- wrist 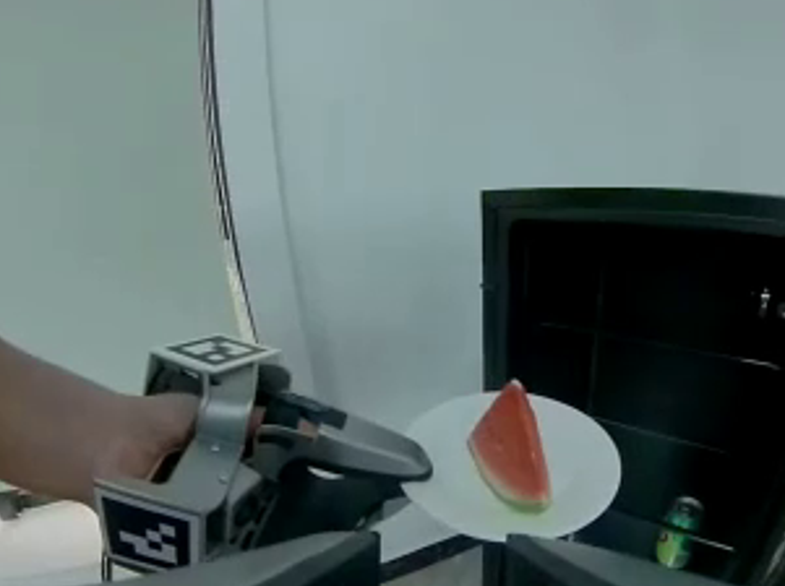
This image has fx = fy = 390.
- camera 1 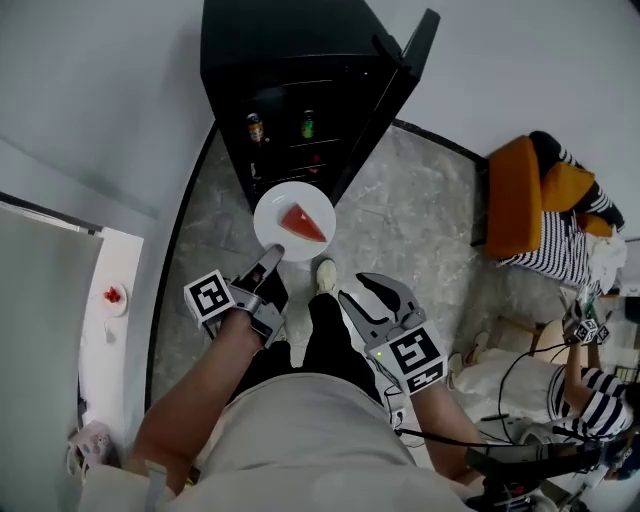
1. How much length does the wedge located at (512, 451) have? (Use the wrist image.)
71 mm
